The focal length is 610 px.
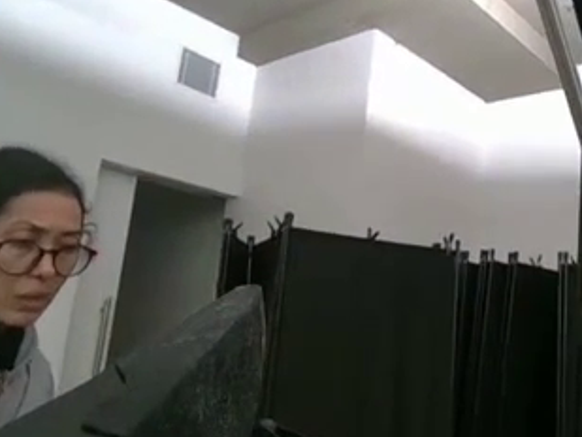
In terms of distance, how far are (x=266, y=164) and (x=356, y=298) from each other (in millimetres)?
1290

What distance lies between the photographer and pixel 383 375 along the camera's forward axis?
2.56 m

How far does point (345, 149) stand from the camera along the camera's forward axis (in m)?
3.24

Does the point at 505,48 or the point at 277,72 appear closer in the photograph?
the point at 505,48

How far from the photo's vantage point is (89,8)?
3468 mm

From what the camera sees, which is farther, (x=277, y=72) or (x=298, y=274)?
(x=277, y=72)

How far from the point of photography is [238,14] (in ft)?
12.25

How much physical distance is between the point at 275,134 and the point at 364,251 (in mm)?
1237

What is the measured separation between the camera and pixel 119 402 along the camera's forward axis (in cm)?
7.0

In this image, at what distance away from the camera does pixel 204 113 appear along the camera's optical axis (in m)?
3.71

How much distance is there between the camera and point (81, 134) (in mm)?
3362

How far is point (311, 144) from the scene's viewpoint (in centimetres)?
342.5

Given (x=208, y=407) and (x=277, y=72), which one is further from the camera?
(x=277, y=72)

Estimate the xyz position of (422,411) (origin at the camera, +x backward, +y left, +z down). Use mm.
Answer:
(-2607, -575, 835)

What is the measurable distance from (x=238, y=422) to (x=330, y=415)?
8.098ft

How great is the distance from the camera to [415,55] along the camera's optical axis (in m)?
3.49

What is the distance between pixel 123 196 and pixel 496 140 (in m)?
2.20

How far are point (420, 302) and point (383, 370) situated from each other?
1.194 feet

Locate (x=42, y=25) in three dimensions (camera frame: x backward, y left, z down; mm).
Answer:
(-3331, 1267, -1000)

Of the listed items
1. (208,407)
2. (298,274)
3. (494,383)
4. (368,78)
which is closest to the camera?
(208,407)

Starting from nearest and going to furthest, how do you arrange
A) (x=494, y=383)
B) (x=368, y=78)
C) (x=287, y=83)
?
1. (x=494, y=383)
2. (x=368, y=78)
3. (x=287, y=83)

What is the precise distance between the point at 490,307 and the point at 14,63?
2653 mm

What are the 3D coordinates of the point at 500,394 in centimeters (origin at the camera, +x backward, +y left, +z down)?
(-278.4, -98.4, 82.9)
